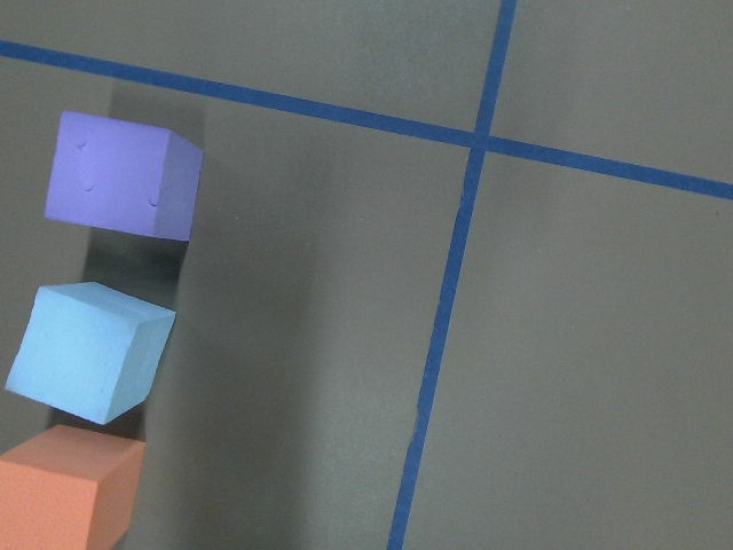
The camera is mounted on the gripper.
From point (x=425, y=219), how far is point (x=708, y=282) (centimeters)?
19
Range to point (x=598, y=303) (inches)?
14
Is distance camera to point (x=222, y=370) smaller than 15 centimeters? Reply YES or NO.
NO.
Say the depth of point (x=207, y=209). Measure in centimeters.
35
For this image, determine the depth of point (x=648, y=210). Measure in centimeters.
35
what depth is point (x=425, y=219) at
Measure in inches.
14
